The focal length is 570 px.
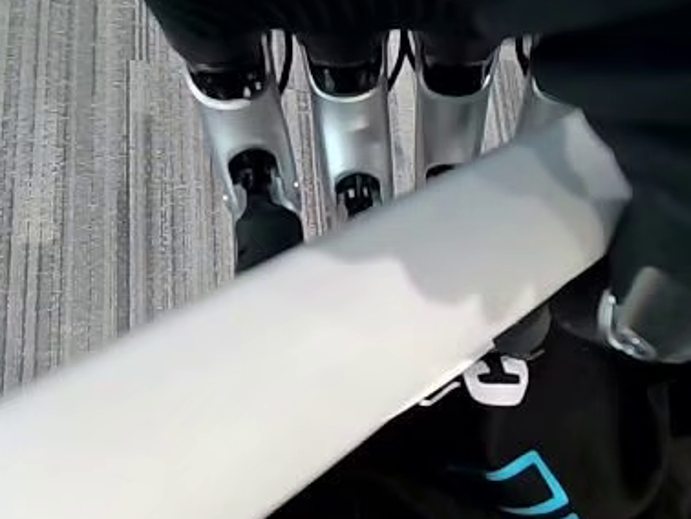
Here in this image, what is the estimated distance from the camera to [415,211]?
0.277 feet

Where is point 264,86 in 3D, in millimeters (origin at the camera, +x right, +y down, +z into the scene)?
(-16, -35, 121)

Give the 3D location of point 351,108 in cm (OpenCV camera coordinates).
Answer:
(0.2, -3.6, 14.0)

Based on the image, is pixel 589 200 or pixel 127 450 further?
pixel 589 200

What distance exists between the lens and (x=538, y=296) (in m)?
0.091

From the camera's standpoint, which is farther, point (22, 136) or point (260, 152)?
point (22, 136)

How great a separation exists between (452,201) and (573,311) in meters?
0.035

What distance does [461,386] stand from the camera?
151 mm

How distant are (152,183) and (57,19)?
0.732 feet

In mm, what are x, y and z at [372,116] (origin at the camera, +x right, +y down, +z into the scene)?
(7, -36, 144)

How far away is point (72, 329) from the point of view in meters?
0.654

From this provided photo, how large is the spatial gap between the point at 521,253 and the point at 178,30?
63 millimetres

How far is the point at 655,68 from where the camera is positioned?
0.055 metres

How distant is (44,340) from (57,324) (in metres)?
0.020

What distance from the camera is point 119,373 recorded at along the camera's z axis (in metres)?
0.076

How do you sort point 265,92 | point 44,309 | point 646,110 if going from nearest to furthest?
point 646,110
point 265,92
point 44,309

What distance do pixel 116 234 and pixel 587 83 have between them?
69.4 centimetres

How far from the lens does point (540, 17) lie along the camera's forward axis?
60 mm

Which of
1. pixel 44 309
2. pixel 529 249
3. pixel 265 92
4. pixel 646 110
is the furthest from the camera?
pixel 44 309

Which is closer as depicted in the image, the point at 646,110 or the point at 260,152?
the point at 646,110

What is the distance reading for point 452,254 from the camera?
0.269ft

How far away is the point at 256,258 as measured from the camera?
0.427 feet

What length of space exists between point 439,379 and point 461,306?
1.2cm
